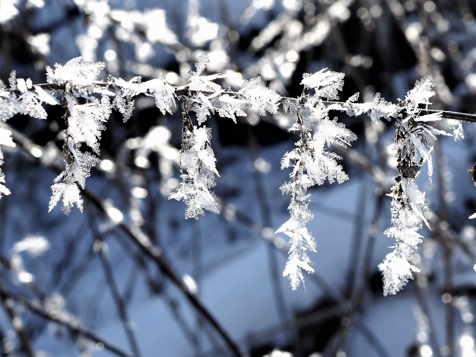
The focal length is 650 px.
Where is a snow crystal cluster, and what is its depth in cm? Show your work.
Pixel: (317, 157)
Opposite edges: (291, 285), (339, 73)
Span in the image = sqrt((339 - 291)^2 + (285 - 73)^2) = 217 px
Physical span: about 6.1 cm
Distance from the camera = focal length * physical span / span in the image = 650 * 6.1 / 217 = 18.3 cm
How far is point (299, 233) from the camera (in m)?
0.19
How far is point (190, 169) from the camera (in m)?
0.18
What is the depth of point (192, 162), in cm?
18.1
